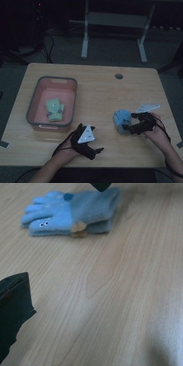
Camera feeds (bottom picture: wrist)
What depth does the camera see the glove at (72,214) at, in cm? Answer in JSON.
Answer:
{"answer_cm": 21}
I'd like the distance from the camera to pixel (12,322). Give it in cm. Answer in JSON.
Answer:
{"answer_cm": 7}
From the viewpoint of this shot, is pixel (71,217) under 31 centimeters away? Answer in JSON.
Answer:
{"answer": true}
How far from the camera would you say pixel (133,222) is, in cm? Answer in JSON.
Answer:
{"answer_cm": 21}
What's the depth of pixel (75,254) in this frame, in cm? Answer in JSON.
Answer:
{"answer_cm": 18}
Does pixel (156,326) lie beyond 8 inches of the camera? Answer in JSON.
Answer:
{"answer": false}
